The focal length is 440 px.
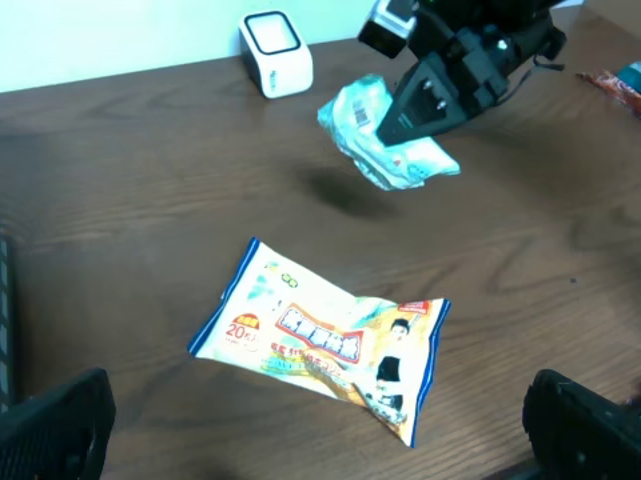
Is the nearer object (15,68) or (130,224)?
(130,224)

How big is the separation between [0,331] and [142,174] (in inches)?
10.20

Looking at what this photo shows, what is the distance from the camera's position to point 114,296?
1.461ft

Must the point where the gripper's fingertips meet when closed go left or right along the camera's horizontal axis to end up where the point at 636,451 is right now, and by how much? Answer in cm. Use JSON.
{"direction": "right", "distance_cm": 4.8}

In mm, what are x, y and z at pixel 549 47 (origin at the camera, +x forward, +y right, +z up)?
(414, 219, 185)

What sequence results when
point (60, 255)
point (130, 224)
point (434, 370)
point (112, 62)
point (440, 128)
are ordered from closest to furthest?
point (440, 128) → point (434, 370) → point (60, 255) → point (130, 224) → point (112, 62)

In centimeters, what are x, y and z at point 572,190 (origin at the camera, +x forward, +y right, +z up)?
(59.9, 34.8, 6.9)

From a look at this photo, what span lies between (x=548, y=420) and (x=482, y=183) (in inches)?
21.61

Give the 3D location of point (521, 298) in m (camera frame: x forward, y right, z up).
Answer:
(0.482, 0.223, -0.065)

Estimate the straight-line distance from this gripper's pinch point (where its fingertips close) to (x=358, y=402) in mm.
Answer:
322

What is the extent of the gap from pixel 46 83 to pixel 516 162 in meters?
0.73

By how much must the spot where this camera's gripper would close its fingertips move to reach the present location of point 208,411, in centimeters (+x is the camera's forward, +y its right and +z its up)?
(28.7, -9.7, -11.8)

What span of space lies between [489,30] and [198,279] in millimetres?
371

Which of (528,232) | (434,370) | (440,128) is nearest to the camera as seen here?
(440,128)

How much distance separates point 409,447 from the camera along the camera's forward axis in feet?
1.24

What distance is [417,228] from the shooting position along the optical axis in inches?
21.06

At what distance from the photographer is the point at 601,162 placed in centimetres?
64.3

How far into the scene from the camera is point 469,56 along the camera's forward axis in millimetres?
351

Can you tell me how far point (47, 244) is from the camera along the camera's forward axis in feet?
1.57

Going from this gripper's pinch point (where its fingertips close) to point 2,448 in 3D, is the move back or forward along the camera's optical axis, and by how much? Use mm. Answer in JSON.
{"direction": "back", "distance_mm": 28}

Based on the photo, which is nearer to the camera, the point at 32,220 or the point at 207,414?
the point at 207,414

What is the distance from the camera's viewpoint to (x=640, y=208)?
0.58 metres

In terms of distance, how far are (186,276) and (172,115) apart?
29.4 cm

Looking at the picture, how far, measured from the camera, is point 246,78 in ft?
2.35

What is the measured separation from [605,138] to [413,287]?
45.3cm

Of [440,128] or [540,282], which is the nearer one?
[440,128]

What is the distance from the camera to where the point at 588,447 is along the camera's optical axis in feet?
0.24
